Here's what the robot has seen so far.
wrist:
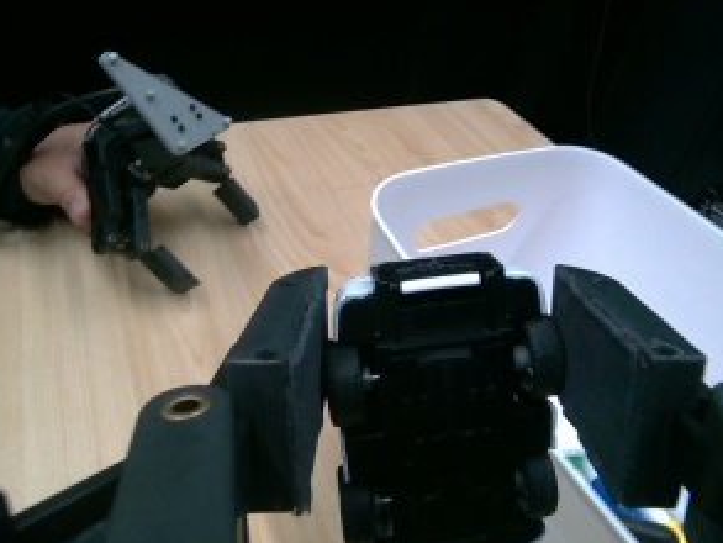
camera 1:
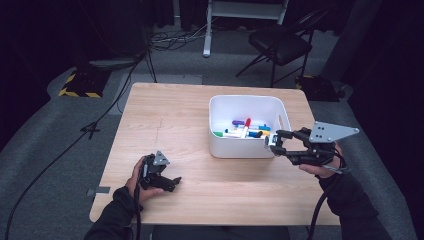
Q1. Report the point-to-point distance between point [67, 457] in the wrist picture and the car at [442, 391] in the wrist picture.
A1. 0.294 m.

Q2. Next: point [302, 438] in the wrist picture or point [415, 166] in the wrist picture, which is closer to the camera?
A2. Point [302, 438] in the wrist picture.

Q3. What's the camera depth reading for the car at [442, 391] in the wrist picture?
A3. 0.093 m.

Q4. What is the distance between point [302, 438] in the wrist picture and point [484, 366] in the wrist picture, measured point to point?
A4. 0.035 m.

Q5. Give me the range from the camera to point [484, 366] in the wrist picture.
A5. 0.093 m.

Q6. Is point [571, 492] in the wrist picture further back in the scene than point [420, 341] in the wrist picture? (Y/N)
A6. Y.

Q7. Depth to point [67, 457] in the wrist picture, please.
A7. 0.311 m.

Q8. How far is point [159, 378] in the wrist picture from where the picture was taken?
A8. 0.356 m.

